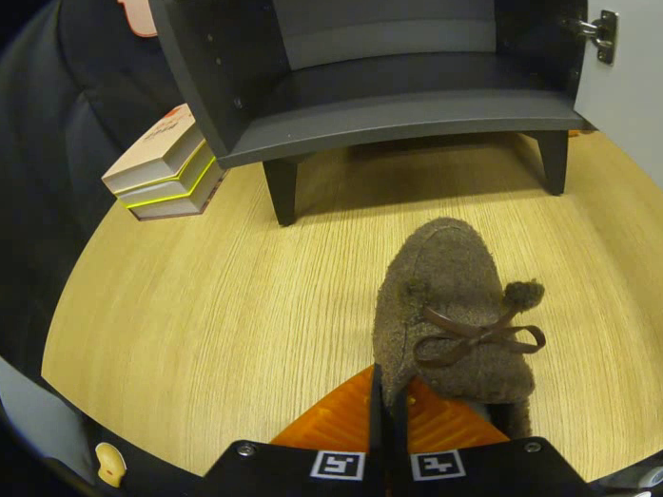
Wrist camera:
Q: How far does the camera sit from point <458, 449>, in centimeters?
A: 6.2 cm.
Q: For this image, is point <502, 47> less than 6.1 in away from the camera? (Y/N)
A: N.
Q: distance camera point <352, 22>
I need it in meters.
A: 0.351 m.
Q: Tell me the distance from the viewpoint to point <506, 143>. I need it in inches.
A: 13.4 in.
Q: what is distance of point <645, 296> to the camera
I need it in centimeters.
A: 15.6 cm.
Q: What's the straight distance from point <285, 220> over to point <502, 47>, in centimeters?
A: 44.2 cm.
